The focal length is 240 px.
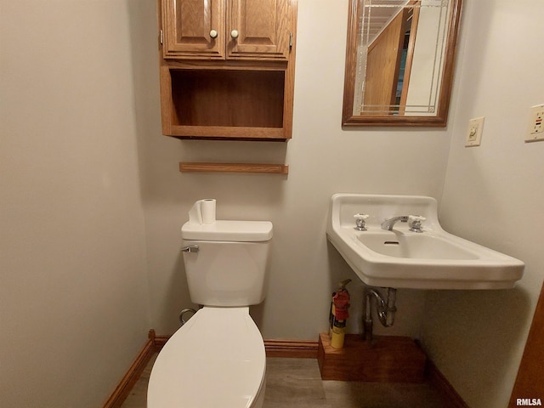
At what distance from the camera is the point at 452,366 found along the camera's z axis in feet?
3.47

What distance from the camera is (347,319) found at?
4.11ft

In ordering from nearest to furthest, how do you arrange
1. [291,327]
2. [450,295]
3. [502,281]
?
[502,281]
[450,295]
[291,327]

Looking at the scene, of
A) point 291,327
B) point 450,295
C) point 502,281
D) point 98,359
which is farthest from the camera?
point 291,327

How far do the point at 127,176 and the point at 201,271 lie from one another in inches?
21.2

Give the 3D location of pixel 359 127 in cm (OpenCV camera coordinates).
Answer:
(41, -36, 111)

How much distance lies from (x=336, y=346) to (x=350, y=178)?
840 millimetres

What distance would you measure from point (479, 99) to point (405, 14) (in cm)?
49

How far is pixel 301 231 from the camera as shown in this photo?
121 cm

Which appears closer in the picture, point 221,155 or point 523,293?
point 523,293

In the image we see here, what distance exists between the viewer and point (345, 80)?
1065 millimetres

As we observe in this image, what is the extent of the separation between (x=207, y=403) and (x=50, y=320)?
54 centimetres

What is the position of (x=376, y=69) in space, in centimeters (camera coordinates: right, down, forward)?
(48, -61, 107)

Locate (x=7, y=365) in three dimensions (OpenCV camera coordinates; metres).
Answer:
(-0.66, 0.40, 0.59)

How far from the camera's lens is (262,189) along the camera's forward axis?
1.17 metres

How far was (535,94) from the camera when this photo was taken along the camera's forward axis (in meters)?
0.74

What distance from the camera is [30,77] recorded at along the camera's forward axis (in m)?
0.63

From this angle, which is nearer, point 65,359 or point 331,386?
point 65,359

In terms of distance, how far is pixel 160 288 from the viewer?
1.27 metres

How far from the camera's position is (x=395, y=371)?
46.3 inches

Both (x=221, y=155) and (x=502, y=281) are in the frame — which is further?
(x=221, y=155)

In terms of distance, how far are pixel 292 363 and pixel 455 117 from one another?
146 centimetres

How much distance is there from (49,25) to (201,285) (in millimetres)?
1000
